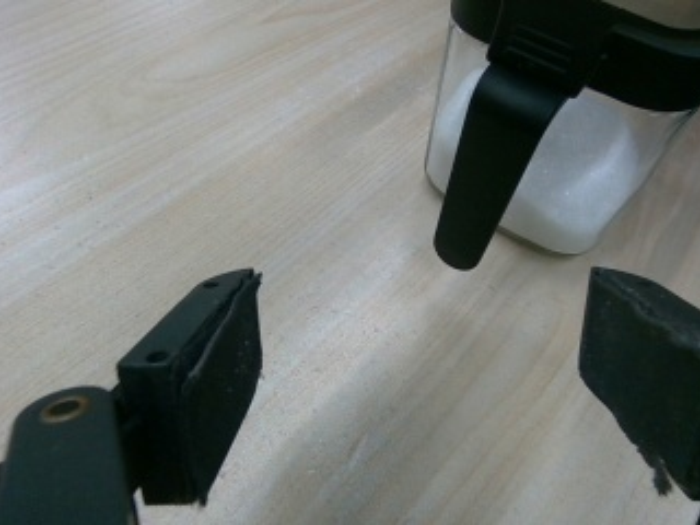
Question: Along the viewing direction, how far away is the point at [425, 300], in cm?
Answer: 15.7 centimetres.

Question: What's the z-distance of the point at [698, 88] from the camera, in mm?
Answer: 103 millimetres.

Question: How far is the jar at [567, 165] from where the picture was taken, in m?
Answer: 0.136 metres.

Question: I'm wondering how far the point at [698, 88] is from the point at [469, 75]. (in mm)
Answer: 58 millimetres.

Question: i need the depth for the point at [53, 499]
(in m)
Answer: 0.052 metres.

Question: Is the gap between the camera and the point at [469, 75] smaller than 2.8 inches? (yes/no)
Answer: No.

